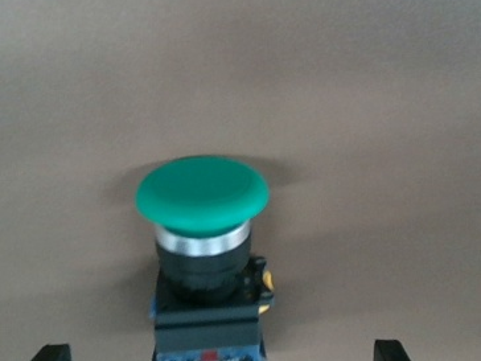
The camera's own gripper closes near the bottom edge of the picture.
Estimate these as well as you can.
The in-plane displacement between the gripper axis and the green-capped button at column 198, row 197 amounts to six millimetres left and fifty-three millimetres up.
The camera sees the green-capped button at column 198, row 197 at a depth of one hundred forty-six millimetres.
